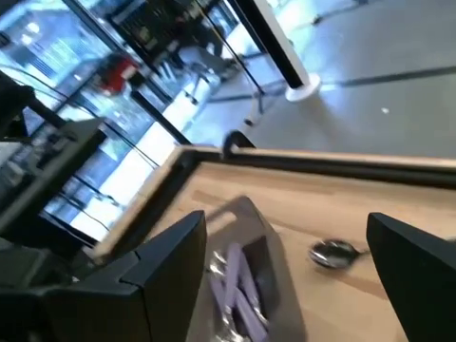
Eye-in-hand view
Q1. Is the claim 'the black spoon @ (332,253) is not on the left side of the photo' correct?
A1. Yes

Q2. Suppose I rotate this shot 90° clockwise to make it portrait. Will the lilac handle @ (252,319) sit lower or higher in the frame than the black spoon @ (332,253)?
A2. Higher

